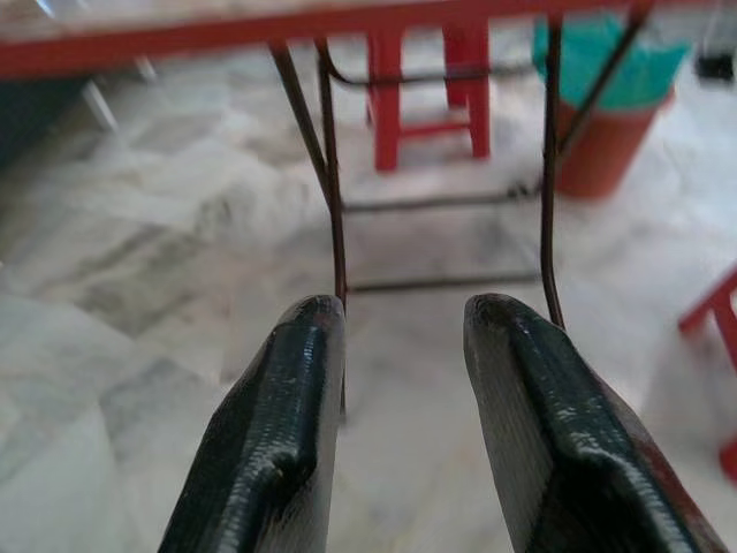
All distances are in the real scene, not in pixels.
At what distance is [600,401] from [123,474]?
0.965 meters

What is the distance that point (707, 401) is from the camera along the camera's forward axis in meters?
0.831

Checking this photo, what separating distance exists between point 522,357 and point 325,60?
0.767 meters

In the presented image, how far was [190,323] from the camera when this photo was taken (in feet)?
3.373

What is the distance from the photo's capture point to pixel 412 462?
79.9 cm

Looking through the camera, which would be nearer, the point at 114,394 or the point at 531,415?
the point at 531,415

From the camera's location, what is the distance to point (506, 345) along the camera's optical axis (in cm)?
7.4

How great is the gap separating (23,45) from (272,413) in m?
0.276

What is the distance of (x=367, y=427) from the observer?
84.2 centimetres

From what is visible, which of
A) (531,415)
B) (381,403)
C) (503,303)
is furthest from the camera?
(381,403)

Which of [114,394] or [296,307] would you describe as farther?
[114,394]

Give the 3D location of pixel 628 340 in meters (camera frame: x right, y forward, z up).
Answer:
(0.504, 0.916, -0.130)

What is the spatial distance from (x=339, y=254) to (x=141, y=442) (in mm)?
507

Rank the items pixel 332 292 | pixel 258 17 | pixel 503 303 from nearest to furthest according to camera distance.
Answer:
pixel 503 303, pixel 258 17, pixel 332 292

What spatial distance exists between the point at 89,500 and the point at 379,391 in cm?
54.0

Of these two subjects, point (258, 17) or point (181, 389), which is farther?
point (181, 389)

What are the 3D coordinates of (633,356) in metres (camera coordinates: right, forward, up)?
(0.503, 0.893, -0.158)

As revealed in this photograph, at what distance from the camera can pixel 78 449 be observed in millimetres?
865

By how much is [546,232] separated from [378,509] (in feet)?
1.781

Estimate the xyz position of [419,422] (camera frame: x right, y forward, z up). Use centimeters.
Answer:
(8.6, 83.9, -26.5)

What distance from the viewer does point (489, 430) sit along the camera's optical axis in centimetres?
8.9

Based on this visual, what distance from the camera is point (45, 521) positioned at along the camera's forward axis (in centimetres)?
79.9

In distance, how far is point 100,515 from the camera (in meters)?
0.794
